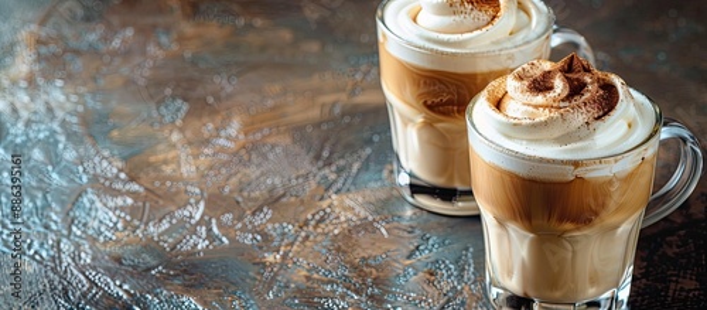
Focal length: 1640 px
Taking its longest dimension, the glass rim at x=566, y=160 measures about 3.1 inches.
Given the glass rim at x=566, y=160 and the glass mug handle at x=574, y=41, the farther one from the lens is the glass mug handle.
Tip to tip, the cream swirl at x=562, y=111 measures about 3.0 inches.
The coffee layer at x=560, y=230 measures 2.6 inches across.
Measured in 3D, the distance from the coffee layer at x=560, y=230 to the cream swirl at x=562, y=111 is 2.1 inches.
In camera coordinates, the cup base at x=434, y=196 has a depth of 32.7 inches.
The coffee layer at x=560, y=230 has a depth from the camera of 27.7 inches.
